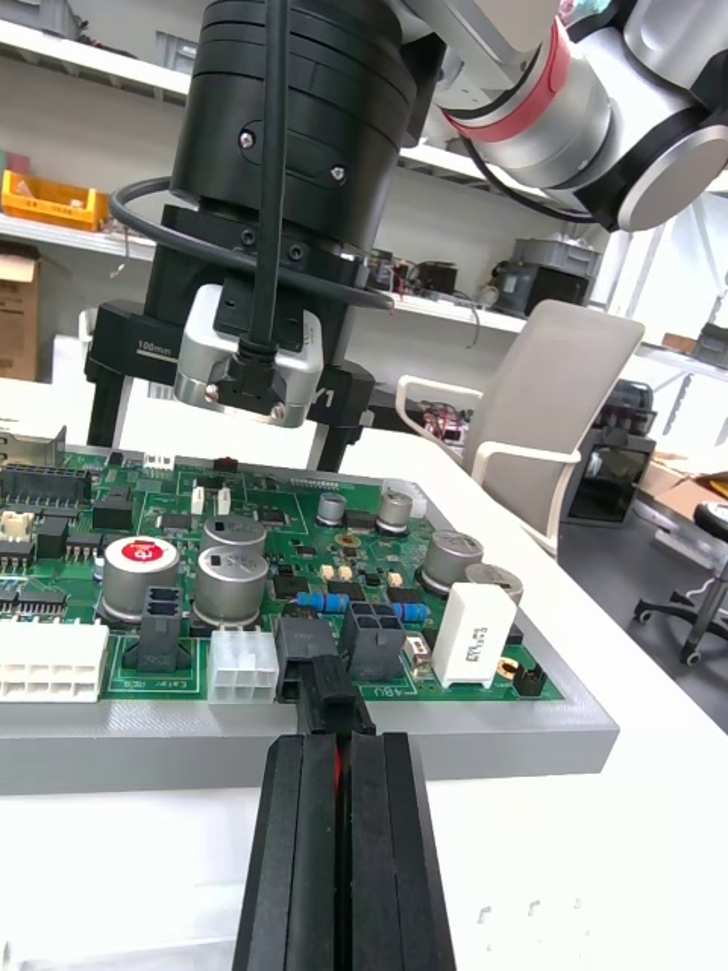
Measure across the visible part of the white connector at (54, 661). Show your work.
Physical size ≈ 1.6 cm
Edge pixels: (54, 622), (54, 701)
Size in the image = 701 - 622 = 79 px
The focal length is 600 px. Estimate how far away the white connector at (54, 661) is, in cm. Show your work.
Distance = focal length × physical size / size in the image = 600 × 1.6 / 79 = 12.2 cm
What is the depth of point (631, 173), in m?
0.345
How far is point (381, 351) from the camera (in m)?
2.976
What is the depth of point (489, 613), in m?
0.144
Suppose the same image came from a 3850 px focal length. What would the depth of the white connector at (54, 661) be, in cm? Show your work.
Distance = focal length × physical size / size in the image = 3850 × 1.6 / 79 = 78.0 cm
